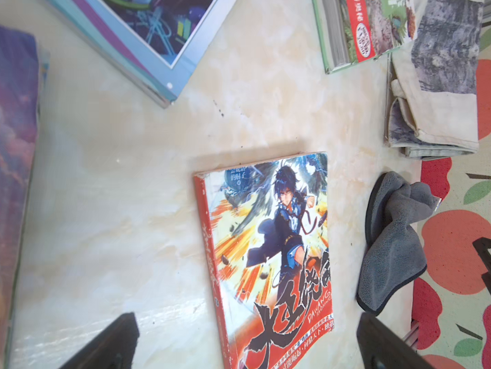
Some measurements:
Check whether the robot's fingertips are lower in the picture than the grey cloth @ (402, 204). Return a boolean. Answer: true
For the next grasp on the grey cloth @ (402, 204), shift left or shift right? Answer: right
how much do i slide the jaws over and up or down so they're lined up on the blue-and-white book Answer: left: 61 millimeters; up: 108 millimeters
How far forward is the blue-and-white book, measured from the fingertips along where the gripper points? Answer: roughly 112 millimeters
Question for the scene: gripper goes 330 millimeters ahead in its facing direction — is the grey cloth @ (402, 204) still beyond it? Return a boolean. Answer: false
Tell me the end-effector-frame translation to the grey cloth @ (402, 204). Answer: right: 248 millimeters; down: 92 millimeters; forward: 255 millimeters
